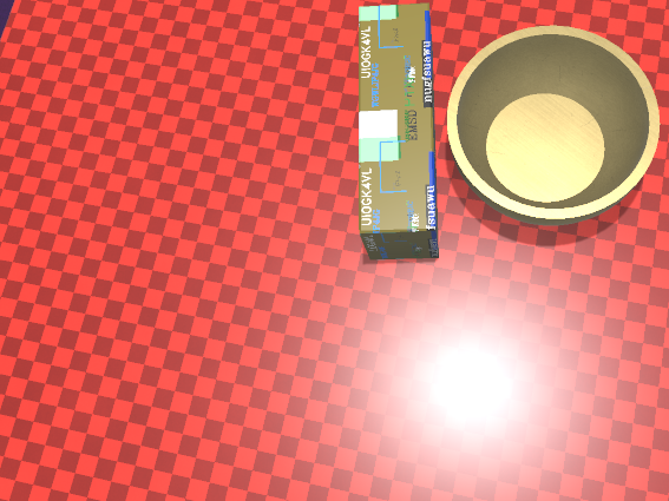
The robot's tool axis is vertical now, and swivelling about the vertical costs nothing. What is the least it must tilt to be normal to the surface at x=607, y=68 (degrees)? 79
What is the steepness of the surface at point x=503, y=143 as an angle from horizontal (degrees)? 0
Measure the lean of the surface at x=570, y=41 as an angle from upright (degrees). 4
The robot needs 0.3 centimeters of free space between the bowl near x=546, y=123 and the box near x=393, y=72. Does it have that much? Yes
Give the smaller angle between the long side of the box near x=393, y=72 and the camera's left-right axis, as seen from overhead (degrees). 90
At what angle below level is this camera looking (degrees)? 73
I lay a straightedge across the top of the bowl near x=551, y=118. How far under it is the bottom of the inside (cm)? 3.0
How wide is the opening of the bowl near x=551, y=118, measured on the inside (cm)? 7.6
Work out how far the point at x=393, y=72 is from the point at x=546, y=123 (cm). 7.5
